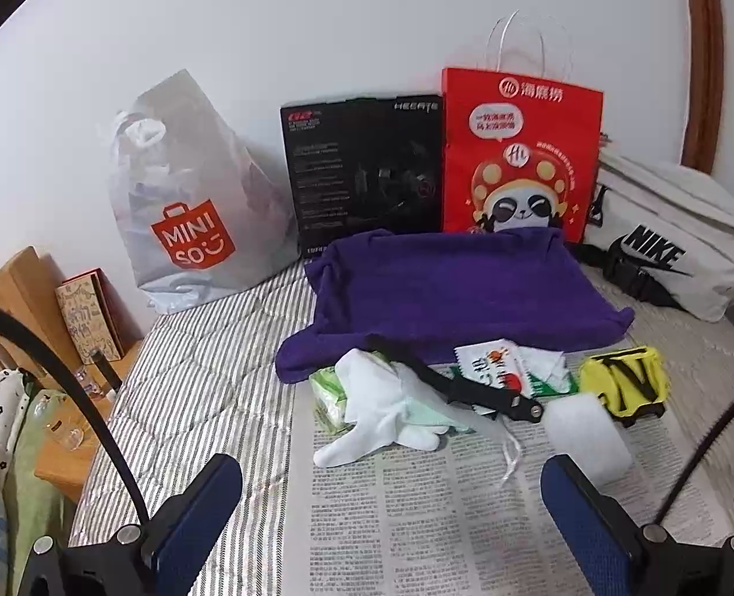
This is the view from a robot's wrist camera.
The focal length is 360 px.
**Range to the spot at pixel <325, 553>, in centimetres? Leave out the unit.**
19.9

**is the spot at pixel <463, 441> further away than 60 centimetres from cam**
No.

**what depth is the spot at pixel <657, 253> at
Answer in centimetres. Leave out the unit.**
36.7

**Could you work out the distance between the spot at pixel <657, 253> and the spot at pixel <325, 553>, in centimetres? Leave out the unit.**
51.9

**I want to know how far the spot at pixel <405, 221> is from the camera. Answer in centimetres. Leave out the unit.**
49.6

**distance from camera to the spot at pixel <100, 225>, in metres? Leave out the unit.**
0.590

